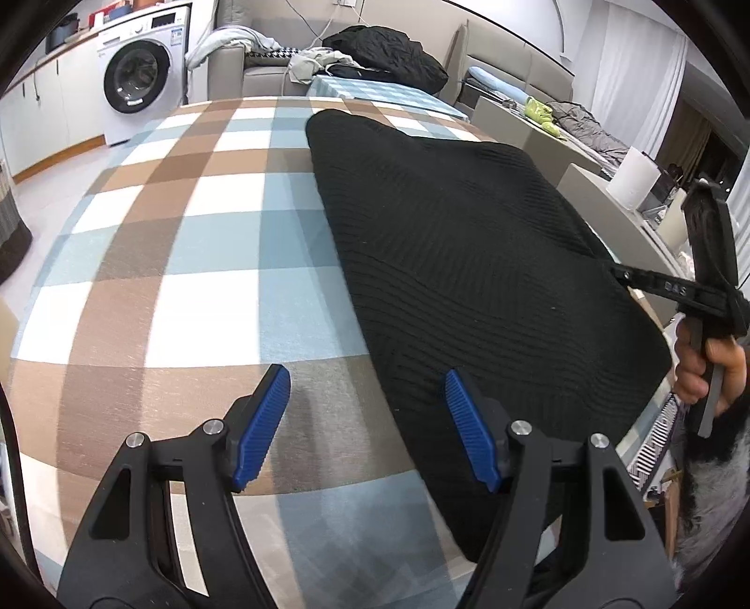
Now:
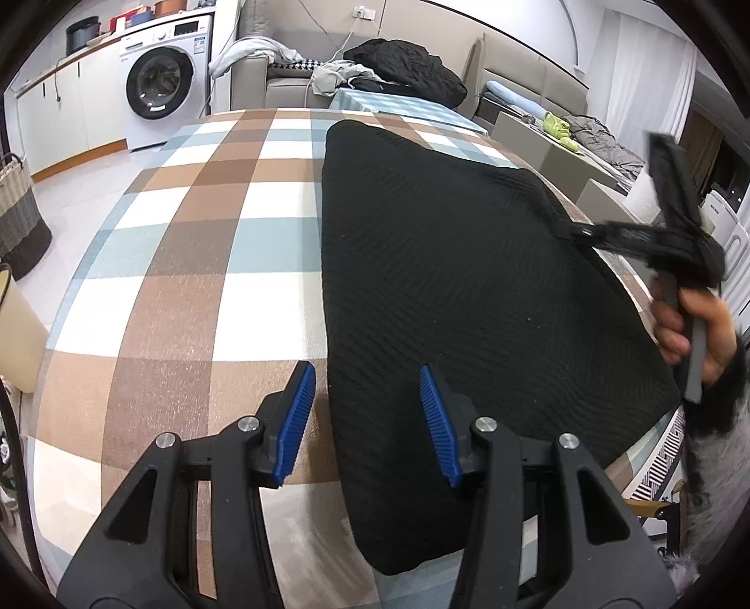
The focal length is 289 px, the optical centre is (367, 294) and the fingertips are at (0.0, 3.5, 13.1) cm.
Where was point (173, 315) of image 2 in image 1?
[118, 320]
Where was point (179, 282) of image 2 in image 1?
[124, 286]
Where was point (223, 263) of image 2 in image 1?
[167, 265]
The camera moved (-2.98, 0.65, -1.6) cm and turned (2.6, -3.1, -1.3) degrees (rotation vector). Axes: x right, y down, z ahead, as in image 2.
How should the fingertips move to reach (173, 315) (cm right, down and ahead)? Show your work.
Same point in image 1: (118, 320)
Lens distortion: too large to triangulate
Depth ≈ 16.1 cm
Right of the camera ≈ -12.9 cm
Down from the camera ≈ 1.4 cm
From the fingertips = (right, down, depth) - fingertips = (-12.9, 1.4, 16.1) - (0.0, 3.5, 13.1) = (-12.9, -2.1, 3.0) cm
Between the fingers? no
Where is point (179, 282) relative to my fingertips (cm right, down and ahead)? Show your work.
Same point in image 1: (124, 286)
Lens distortion: too large to triangulate
Depth ≈ 17.9 cm
Right of the camera ≈ -13.7 cm
Down from the camera ≈ -0.9 cm
From the fingertips = (right, down, depth) - fingertips = (-13.7, -0.9, 17.9) - (0.0, 3.5, 13.1) = (-13.7, -4.4, 4.8) cm
Between the fingers? no
